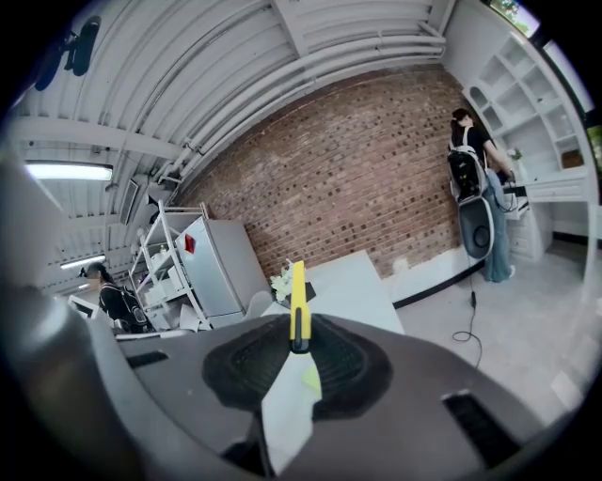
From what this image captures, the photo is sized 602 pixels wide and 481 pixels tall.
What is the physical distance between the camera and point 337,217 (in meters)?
1.31

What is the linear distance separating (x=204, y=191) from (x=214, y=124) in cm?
93.0

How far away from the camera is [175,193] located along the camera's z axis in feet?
5.57

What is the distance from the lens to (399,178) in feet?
3.60

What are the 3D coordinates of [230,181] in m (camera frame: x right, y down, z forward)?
(-0.880, -0.740, 1.562)

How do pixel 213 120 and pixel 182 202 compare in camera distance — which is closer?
pixel 213 120

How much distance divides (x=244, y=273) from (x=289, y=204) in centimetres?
80.7

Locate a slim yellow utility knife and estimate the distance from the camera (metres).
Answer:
(298,300), 0.123 metres

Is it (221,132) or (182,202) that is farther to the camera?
(182,202)

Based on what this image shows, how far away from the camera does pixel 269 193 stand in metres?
1.45

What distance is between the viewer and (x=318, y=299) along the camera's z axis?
0.64 m

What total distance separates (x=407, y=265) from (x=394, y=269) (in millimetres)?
137

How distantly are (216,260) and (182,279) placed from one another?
1.807 feet

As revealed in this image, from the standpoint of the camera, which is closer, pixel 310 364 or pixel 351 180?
pixel 310 364

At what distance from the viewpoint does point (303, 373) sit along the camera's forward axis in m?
0.27

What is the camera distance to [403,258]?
3.895ft

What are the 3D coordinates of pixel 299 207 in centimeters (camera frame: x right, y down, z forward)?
(-3.2, -34.8, 138.9)

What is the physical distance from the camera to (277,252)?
1.53 meters
